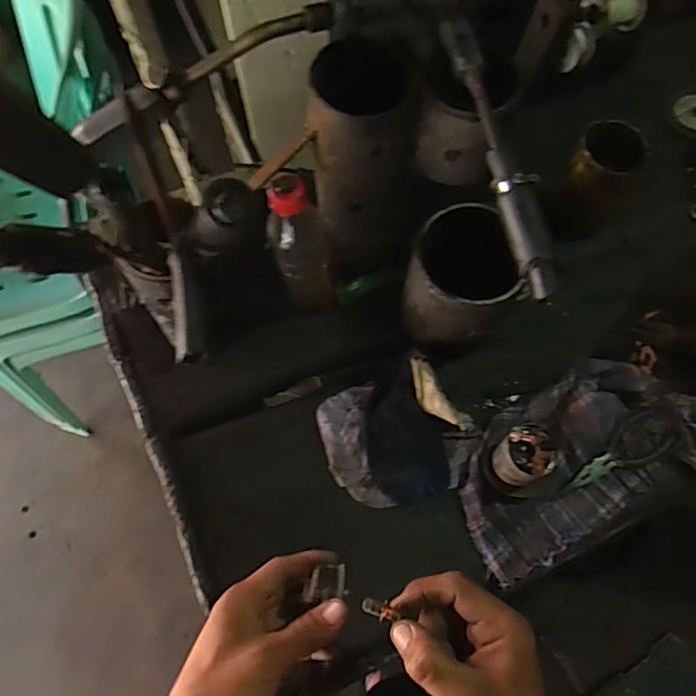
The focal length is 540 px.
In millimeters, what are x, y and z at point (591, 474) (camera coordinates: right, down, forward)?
(262, 136, 555)

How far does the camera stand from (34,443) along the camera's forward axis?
1474 millimetres

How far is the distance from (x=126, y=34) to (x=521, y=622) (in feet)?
1.725

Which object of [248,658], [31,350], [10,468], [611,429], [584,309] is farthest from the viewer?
[10,468]

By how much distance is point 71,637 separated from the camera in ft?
4.210

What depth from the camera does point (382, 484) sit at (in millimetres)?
560

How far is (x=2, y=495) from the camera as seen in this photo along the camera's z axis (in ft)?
4.690

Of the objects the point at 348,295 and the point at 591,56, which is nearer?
the point at 348,295

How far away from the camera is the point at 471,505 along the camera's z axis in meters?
0.544

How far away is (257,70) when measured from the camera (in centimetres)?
78.2

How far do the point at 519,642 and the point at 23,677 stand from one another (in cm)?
139.8

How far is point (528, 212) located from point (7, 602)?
59.57 inches

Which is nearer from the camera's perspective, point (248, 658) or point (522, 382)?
point (248, 658)

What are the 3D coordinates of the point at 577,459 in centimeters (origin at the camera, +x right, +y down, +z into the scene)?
(24.7, 12.1, 55.6)

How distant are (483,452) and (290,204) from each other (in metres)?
0.312

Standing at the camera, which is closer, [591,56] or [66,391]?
[591,56]

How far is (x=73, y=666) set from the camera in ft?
4.106

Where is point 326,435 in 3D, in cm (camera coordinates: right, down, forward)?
(-2.1, 9.5, 57.5)

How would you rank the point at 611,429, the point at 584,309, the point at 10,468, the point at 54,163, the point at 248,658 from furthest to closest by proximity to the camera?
the point at 10,468 > the point at 584,309 > the point at 611,429 > the point at 248,658 > the point at 54,163

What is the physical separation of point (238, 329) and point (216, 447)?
13.4 cm

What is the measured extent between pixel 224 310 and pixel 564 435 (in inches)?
15.75

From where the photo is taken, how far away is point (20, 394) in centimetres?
122.9

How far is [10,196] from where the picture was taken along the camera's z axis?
1161mm
